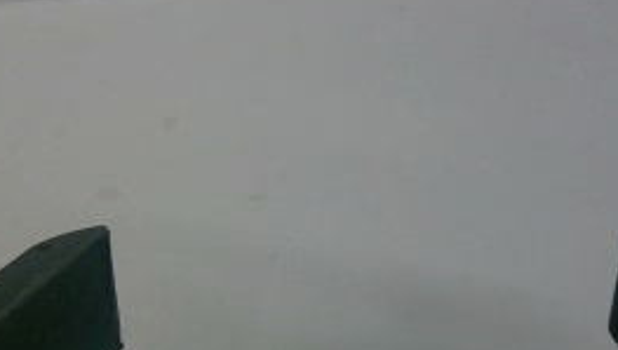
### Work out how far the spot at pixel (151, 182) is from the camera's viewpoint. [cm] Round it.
Looking through the camera, the spot at pixel (151, 182) is about 20cm away.

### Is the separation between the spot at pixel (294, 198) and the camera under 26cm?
yep

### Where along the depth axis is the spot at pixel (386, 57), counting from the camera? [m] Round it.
The spot at pixel (386, 57) is at a depth of 0.25m.

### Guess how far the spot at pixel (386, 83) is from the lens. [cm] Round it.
From the lens, the spot at pixel (386, 83) is about 24cm away.

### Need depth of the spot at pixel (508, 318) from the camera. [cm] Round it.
The estimated depth of the spot at pixel (508, 318) from the camera is 16cm.

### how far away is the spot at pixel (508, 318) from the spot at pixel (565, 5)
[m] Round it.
The actual distance between the spot at pixel (565, 5) and the spot at pixel (508, 318) is close to 0.18m.

